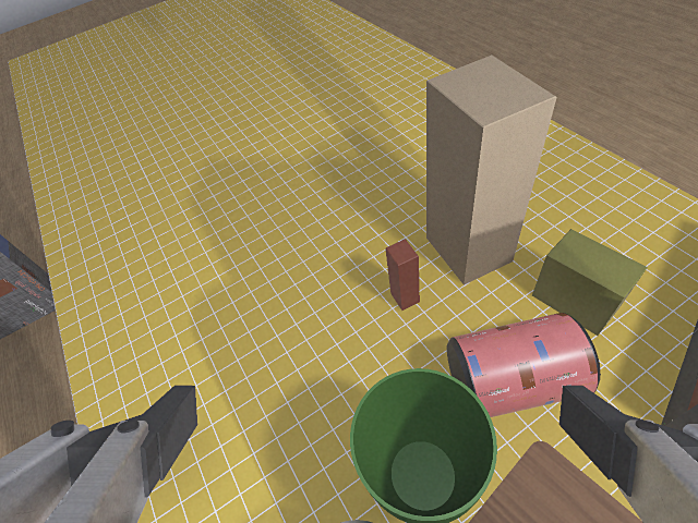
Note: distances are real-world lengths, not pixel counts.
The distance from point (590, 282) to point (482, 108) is 7.4 inches.
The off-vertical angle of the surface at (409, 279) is 0°.
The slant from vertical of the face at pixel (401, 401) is 5°.
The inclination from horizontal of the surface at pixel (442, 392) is 87°.
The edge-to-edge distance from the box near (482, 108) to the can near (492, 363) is 3.2 inches.
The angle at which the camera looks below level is 52°.
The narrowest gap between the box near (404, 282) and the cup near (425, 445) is 4.7 inches.
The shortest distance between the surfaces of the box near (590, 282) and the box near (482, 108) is 1.6 inches.
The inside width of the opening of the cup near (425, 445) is 3.5 inches.
